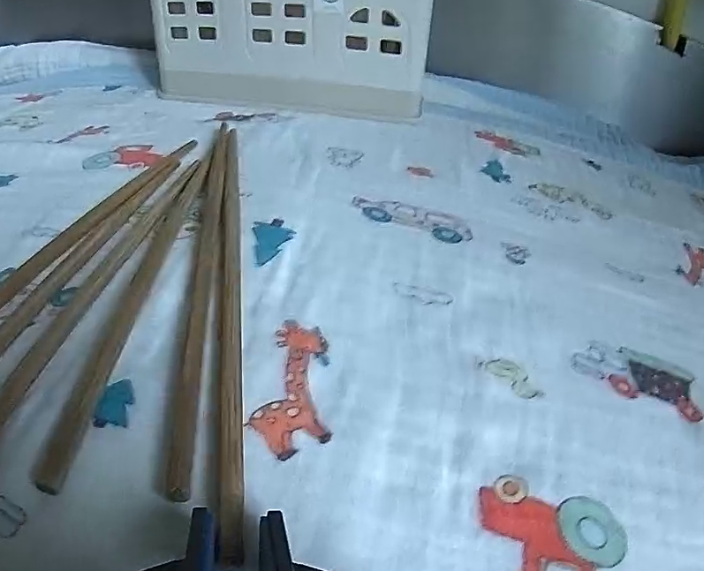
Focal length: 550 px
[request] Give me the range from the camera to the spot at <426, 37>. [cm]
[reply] Approx. 33.1cm.
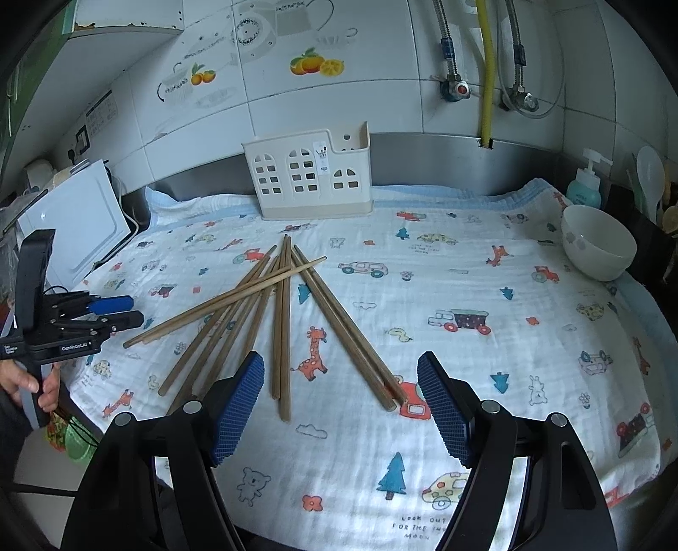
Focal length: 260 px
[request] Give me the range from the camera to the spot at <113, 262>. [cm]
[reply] Approx. 42.9cm.
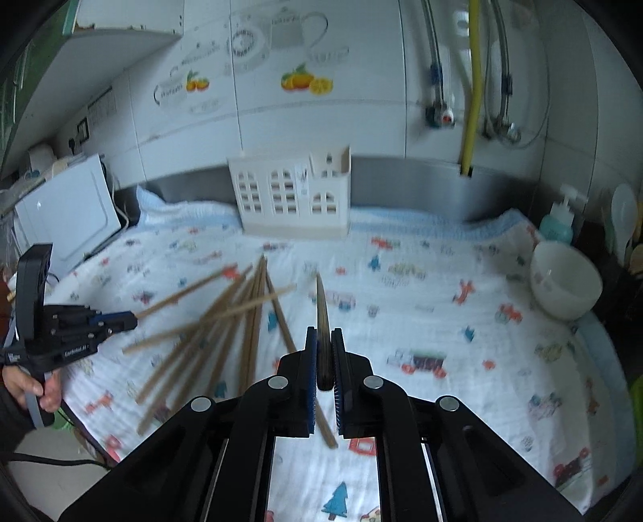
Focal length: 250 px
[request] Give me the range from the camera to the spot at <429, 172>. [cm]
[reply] Approx. 40.0cm.
